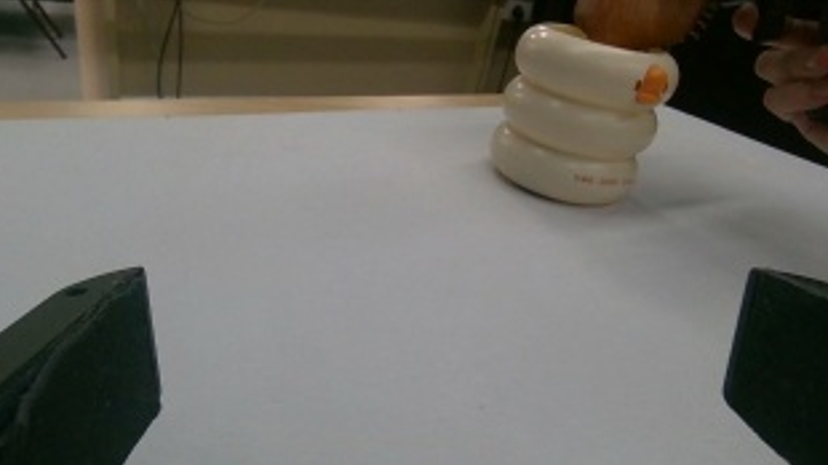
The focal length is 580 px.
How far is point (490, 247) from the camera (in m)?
0.319
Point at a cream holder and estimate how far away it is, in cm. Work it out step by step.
Location: (588, 86)
Edges: (557, 200), (602, 46)
Apparent size = √((602 - 557)² + (200 - 46)²) = 160 px
Actual size ≈ 9.5 cm
Distance = focal length × actual size / apparent size = 580 × 9.5 / 160 = 34.4 cm
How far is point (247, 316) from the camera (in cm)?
23.3
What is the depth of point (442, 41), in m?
1.894
